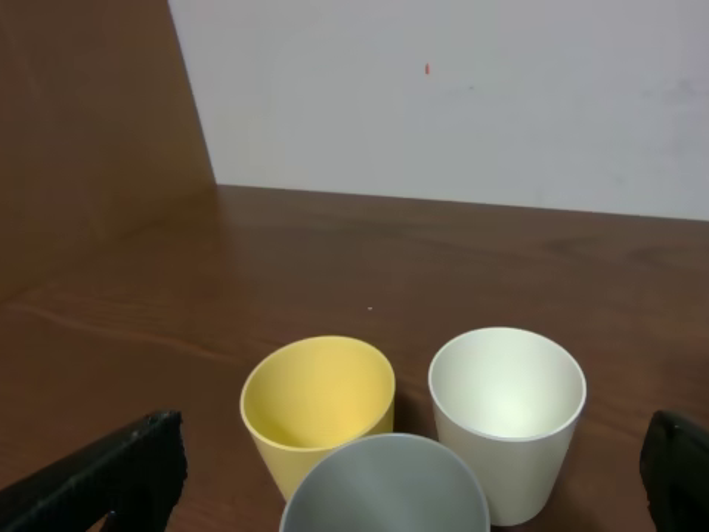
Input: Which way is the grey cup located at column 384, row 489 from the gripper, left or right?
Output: Horizontally, the grey cup located at column 384, row 489 is offset from the gripper to the left.
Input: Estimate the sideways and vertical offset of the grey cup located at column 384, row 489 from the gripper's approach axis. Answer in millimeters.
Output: The sideways and vertical offset from the gripper's axis to the grey cup located at column 384, row 489 is 10 millimetres left and 121 millimetres down.
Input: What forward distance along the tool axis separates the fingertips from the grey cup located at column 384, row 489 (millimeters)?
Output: Ignoring sideways offset, the grey cup located at column 384, row 489 is ahead of the fingertips along the gripper's pointing direction by 85 millimetres.
